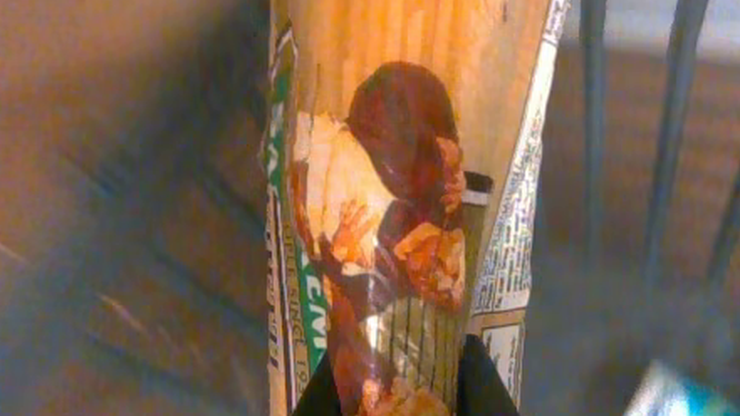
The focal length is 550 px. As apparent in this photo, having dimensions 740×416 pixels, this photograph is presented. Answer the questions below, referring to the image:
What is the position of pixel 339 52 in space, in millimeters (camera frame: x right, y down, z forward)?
(-4, -21, 74)

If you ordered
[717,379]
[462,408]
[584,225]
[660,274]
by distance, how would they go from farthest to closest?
[584,225], [660,274], [717,379], [462,408]

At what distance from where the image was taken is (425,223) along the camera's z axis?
6.9 centimetres

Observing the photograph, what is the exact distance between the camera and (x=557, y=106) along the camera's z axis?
11.64 inches

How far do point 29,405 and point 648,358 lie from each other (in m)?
0.314

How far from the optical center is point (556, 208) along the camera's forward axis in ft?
1.227

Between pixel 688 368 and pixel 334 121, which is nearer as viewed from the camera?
pixel 334 121

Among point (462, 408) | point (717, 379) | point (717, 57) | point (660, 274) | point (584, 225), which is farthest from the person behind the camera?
point (584, 225)

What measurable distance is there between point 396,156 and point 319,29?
23 millimetres

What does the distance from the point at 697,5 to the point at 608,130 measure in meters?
0.092

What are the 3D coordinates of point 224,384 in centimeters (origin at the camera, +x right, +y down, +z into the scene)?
(-7.3, 8.9, 28.4)

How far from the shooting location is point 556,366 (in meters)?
0.338

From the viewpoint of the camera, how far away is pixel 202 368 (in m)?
0.270

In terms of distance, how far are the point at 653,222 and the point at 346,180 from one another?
1.027ft

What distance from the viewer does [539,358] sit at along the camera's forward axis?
0.344 metres

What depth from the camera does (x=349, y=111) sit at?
7.3 centimetres

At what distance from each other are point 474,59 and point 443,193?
20 mm

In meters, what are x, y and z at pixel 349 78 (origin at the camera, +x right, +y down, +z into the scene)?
(-0.003, -0.018, 0.074)

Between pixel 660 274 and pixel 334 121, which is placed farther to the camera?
pixel 660 274

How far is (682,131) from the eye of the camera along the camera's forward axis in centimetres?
26.0

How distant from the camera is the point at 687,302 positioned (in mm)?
328

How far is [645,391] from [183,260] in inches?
10.46
